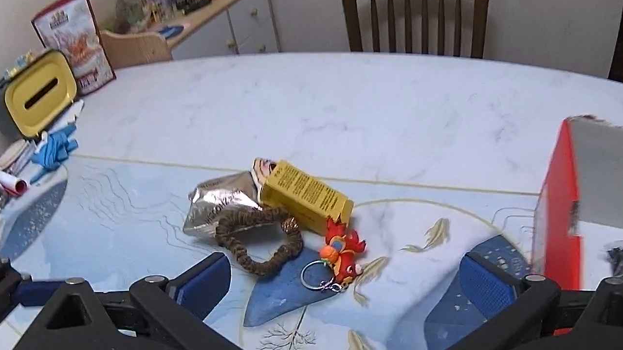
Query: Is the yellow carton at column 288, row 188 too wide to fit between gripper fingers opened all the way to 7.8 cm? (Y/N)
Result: N
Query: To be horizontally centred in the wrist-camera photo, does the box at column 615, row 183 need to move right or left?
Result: Left
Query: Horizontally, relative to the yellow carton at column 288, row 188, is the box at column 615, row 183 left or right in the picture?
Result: Right
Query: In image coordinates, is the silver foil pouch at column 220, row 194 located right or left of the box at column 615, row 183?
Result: Left
